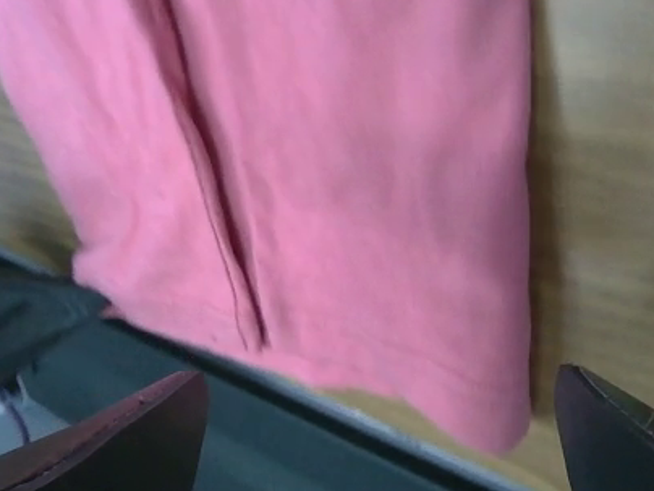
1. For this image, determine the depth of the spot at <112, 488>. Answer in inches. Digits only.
4.0
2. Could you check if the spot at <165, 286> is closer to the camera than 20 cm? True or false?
False
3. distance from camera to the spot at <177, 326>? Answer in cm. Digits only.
30.1
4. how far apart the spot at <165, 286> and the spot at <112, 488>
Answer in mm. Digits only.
193
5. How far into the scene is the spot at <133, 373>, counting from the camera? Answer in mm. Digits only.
385
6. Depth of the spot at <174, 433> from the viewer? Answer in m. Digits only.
0.127
